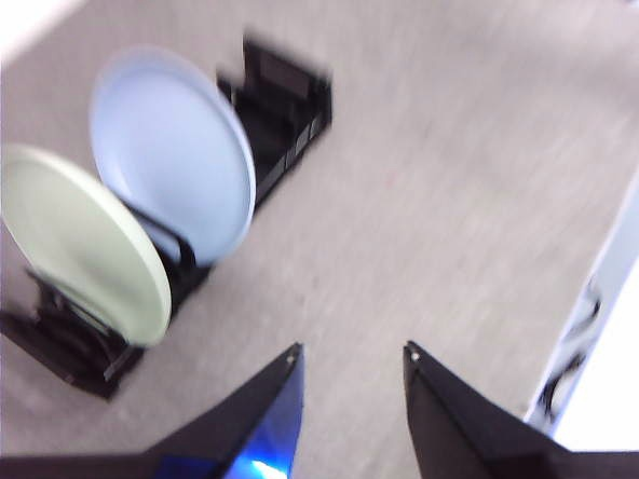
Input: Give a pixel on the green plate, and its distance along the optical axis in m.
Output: (x=81, y=244), 0.470 metres
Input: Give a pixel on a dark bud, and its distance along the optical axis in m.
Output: Not in frame.
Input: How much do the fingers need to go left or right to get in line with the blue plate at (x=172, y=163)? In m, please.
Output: Left: 0.181 metres.
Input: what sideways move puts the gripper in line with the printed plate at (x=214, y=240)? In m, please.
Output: Not in this picture.
